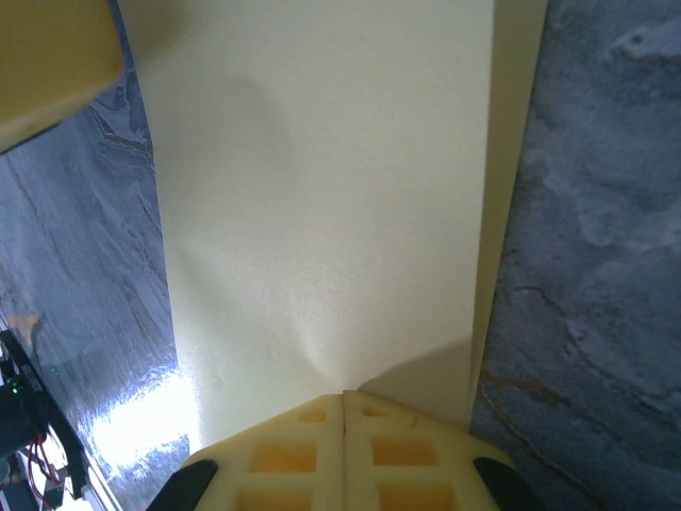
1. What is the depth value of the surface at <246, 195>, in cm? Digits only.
9.9
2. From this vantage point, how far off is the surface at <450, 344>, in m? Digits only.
0.071
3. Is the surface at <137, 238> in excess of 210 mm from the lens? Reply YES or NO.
NO
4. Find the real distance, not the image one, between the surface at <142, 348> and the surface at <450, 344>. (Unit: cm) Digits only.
15.1
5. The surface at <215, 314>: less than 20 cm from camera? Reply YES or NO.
YES
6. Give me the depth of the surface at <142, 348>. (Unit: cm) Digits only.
17.7
